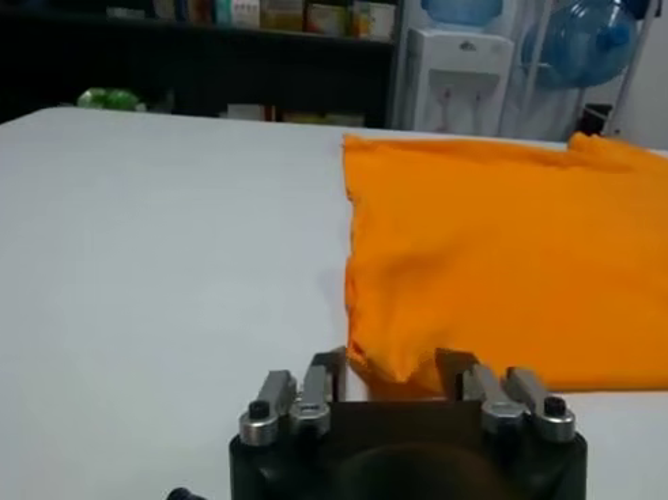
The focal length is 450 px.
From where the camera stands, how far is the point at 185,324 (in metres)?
0.27

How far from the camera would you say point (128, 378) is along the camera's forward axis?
8.96 inches

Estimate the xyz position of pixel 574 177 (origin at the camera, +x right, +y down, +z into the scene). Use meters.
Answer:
(0.284, -0.086, 0.504)

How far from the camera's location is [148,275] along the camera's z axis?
308mm

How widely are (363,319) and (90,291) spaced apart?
0.17m

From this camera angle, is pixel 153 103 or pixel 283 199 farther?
pixel 153 103

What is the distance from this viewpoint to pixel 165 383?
225 millimetres

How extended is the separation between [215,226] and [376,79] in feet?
5.09

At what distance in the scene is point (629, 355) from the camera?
23.9 centimetres

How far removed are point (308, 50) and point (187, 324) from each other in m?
1.66

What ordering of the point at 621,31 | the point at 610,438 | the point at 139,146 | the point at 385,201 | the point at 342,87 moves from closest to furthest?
the point at 610,438 < the point at 385,201 < the point at 139,146 < the point at 621,31 < the point at 342,87

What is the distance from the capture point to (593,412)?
0.693ft

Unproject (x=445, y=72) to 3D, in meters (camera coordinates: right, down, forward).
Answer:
(0.358, -0.567, 1.406)

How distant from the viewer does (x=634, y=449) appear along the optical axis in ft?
0.63

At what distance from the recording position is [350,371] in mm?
233

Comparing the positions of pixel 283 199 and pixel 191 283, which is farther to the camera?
pixel 283 199

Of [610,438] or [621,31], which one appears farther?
[621,31]

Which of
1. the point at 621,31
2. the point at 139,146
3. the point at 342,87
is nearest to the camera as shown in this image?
the point at 139,146

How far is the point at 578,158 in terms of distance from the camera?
1.789 feet

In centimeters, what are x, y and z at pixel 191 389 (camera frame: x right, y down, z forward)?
(-6.9, 6.8, 22.3)

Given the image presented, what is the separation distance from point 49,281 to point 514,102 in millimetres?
1892

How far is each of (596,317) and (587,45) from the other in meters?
1.38

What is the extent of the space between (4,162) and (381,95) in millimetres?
1499
